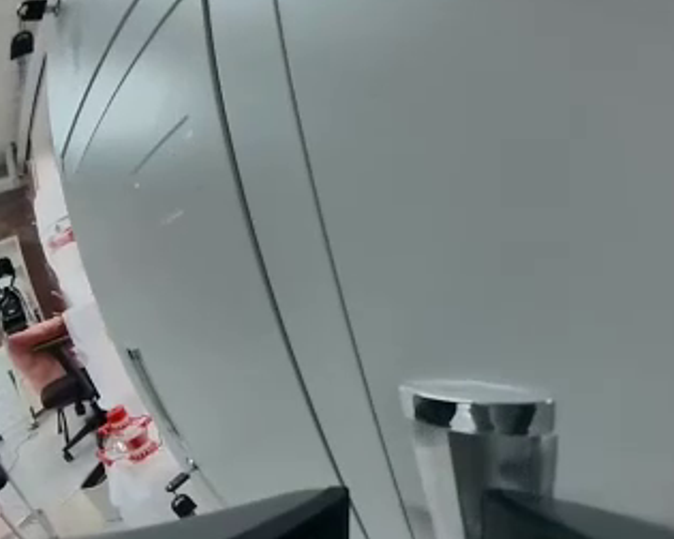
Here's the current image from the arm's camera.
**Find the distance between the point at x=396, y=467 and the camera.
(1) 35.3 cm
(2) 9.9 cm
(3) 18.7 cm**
2

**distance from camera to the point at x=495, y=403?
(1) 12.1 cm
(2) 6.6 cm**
2

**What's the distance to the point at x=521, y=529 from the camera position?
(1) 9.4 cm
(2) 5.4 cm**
2

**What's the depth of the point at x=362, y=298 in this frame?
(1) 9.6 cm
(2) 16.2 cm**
1

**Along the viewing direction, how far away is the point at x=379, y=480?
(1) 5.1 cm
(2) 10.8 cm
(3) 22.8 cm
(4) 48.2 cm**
2

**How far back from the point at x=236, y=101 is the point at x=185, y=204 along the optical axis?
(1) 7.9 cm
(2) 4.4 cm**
2

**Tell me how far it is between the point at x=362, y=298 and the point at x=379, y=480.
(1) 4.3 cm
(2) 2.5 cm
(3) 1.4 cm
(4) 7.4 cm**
4

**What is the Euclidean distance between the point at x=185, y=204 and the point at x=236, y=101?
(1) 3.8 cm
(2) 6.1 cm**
2

